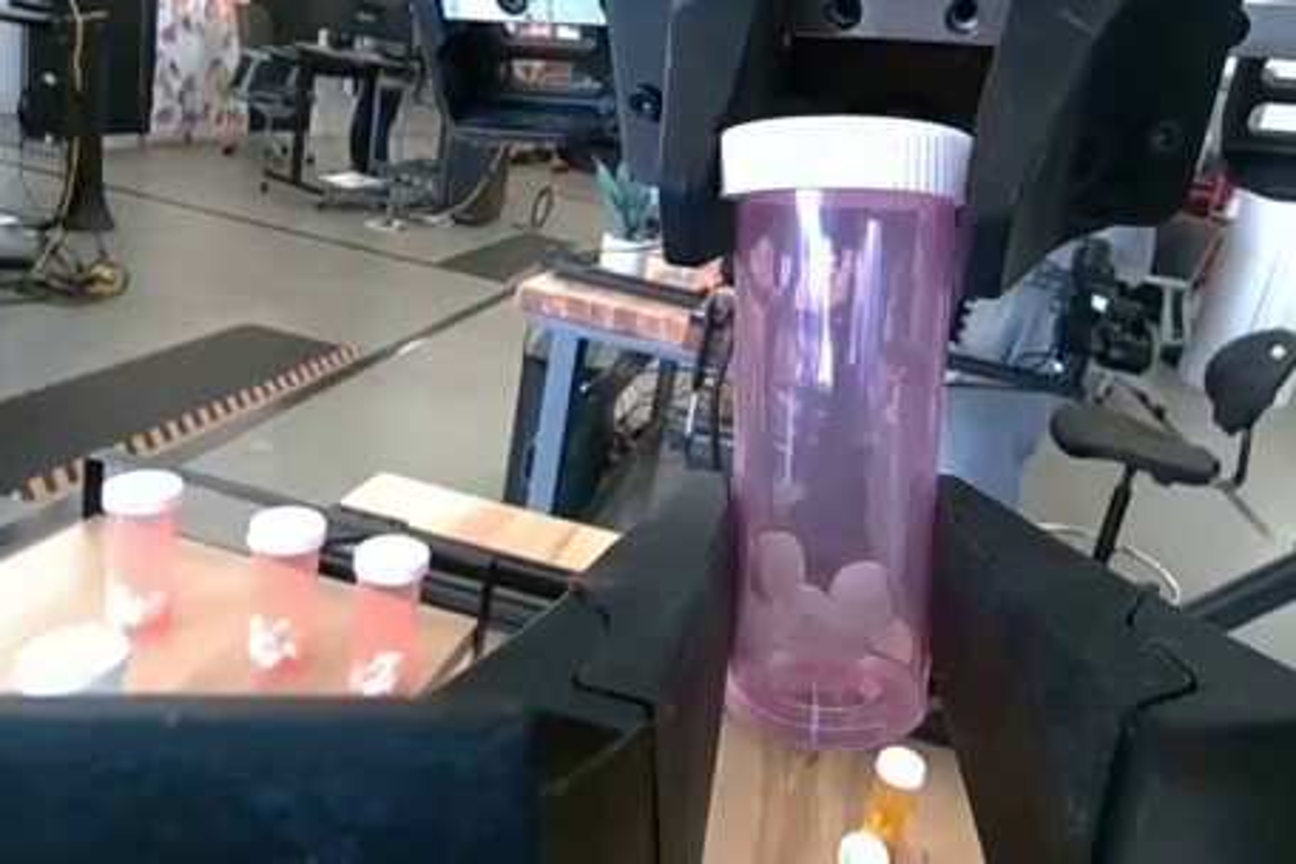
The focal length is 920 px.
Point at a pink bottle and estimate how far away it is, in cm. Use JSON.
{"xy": [842, 183], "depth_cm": 9.4}
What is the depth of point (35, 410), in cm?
257.5
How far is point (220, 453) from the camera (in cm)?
256.5
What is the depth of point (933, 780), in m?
0.605
